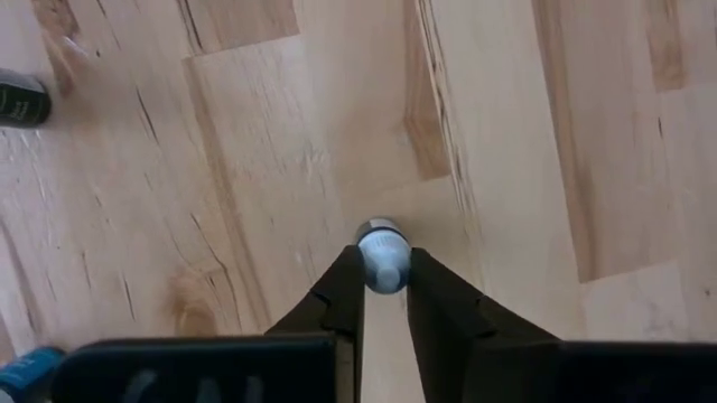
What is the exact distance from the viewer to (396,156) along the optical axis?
13.9cm

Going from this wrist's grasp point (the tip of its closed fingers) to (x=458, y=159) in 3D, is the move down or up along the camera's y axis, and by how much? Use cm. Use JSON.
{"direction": "up", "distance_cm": 3.7}

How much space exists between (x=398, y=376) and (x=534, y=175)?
0.323 feet

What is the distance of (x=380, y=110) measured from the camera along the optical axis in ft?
0.448

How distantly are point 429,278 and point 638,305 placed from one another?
12.5 cm

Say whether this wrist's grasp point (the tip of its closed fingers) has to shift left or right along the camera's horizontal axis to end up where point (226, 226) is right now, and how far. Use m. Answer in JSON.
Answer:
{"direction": "left", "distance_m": 0.061}

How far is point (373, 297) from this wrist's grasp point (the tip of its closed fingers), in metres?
0.039

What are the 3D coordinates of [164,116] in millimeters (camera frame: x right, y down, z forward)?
(-72, -32, 132)

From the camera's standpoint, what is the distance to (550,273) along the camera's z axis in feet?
0.486

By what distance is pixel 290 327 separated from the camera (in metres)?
0.061

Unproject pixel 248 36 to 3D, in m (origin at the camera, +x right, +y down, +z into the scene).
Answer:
(-0.041, -0.061, 0.131)

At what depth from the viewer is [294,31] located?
0.432ft

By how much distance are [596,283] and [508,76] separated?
0.093m

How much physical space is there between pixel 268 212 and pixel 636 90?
6.01 inches

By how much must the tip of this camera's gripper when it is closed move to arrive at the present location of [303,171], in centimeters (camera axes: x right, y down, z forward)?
(-3.2, -3.1, 2.8)

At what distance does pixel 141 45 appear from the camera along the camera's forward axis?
12.9cm

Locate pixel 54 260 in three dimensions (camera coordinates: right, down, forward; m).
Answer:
(-0.115, 0.021, 0.134)

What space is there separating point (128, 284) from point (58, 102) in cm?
7.1

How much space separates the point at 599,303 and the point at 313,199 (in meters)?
0.127

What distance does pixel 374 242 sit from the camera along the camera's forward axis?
107 mm

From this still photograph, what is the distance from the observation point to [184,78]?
0.131m

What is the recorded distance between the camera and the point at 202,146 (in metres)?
0.134
